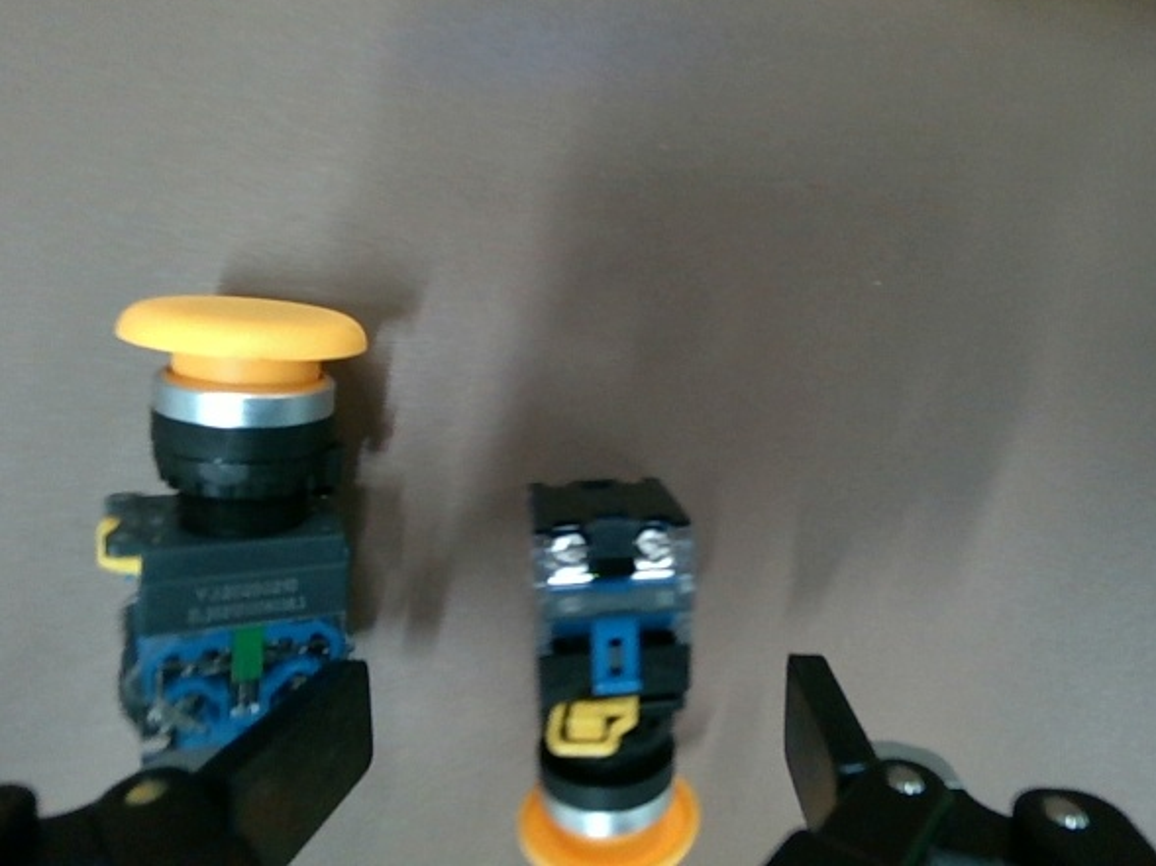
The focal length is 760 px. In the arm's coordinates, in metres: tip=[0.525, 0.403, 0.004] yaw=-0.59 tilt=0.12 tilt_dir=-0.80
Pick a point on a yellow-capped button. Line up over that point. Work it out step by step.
Yellow-capped button: at (611, 688)
Going straight down, the gripper lands at: (582, 674)
Offset right in the picture ≈ 0.004 m
Offset up in the picture ≈ 0.012 m
Picture right, in the arm's axes = (cos(yaw), sin(yaw)) = (cos(-0.59), sin(-0.59)) = (0.831, -0.556)
Picture up, in the arm's axes = (-sin(yaw), cos(yaw)) = (0.556, 0.831)
Move = offset right × picture right + offset up × picture up = 0.004 × (0.831, -0.556) + 0.012 × (0.556, 0.831) = (0.010, 0.008) m
Target = tip + move = (0.525, 0.403) + (0.010, 0.008) = (0.535, 0.411) m
Distance to move = √(0.010² + 0.008²) = 0.013 m
Lined up before moving (within 0.02 m)? 0.013 < 0.02, so yes
